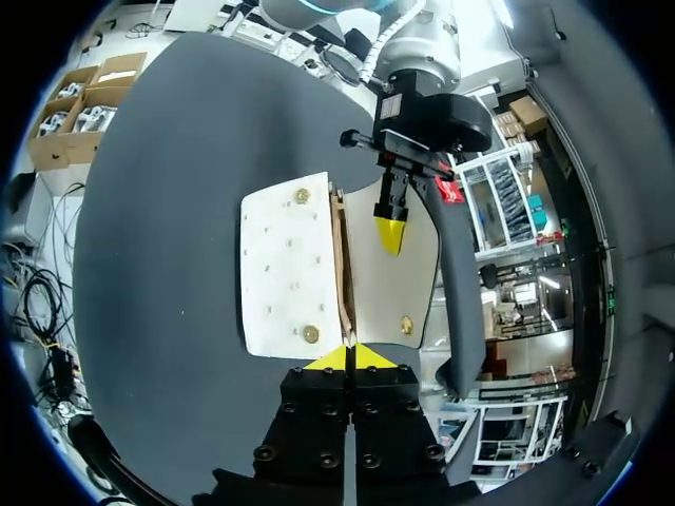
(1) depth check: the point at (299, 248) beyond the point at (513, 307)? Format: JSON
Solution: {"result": false}
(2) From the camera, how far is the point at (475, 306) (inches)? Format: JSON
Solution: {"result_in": 47.7}
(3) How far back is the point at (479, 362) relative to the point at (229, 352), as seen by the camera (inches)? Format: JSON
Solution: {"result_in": 36.8}
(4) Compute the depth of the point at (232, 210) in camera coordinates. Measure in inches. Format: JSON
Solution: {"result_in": 10.7}
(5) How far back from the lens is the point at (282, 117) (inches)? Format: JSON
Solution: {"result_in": 14.5}
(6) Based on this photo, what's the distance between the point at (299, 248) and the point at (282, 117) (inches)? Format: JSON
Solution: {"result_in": 12.7}
